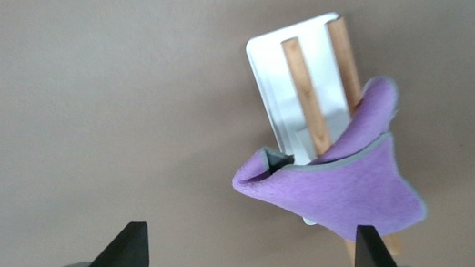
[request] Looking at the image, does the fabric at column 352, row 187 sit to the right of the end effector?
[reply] yes
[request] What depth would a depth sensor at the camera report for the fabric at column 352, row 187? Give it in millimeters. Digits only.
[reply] 284
